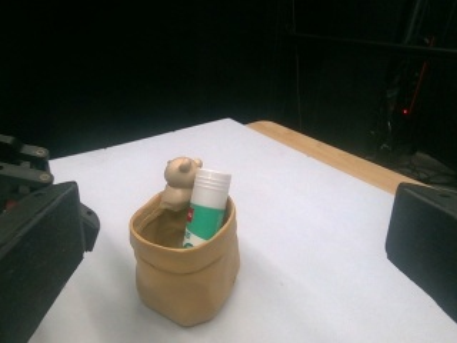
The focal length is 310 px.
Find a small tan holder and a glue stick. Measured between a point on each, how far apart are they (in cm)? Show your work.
Small tan holder: at (186, 276), depth ~ 19.6 cm
Glue stick: at (212, 182), depth ~ 21.4 cm
Offset in the image plane ~ 6.1 cm
Depth offset = 21.4 - 19.6 = 1.8 cm
Total distance = sqrt(offset in the image plane**2 + depth offset**2) = sqrt(6.1**2 + 1.8**2) = 6.4 cm
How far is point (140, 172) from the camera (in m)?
0.424
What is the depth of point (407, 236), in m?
0.083
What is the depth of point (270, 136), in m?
0.585
